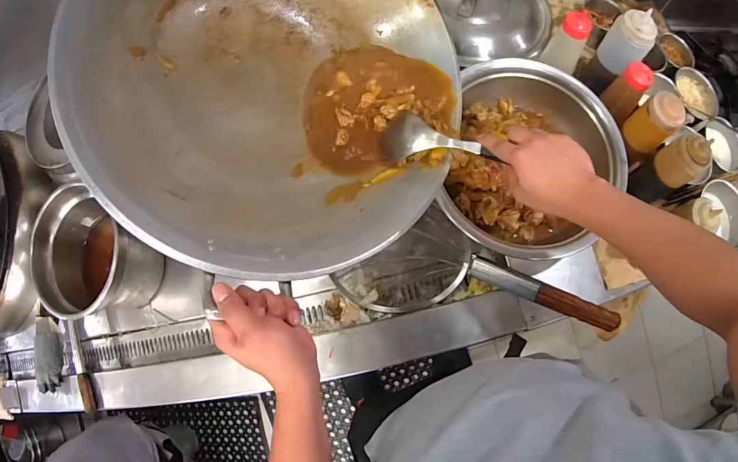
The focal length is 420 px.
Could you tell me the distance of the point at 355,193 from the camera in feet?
1.885

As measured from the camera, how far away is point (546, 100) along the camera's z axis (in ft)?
2.372

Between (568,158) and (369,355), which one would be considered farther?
(369,355)

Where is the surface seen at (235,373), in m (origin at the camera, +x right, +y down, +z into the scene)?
(-0.233, 0.243, 0.667)

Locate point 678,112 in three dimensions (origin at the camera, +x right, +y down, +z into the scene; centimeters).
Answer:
(47.3, -18.5, 50.0)

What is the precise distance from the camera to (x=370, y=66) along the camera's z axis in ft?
2.043

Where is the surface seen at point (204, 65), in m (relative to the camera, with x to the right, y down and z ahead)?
(-0.242, -0.234, 0.539)

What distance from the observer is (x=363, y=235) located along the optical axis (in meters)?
0.508

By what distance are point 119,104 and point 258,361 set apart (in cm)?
34.0

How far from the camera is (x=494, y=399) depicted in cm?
35.3

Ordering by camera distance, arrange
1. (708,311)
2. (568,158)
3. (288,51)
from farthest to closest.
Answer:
(288,51)
(568,158)
(708,311)

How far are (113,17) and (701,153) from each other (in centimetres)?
81.8

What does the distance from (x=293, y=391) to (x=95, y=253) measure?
24.28 inches

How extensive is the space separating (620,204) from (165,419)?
5.322 feet

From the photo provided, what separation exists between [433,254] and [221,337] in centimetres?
42.3

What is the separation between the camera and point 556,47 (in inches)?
25.87

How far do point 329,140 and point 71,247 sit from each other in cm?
55.4

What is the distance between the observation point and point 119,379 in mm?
699

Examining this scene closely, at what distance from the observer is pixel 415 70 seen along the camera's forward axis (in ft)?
1.974

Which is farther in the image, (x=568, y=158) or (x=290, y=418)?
(x=568, y=158)

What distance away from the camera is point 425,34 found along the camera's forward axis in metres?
0.596

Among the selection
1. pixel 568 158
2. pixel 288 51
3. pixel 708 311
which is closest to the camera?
pixel 708 311

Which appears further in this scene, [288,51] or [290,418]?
[288,51]
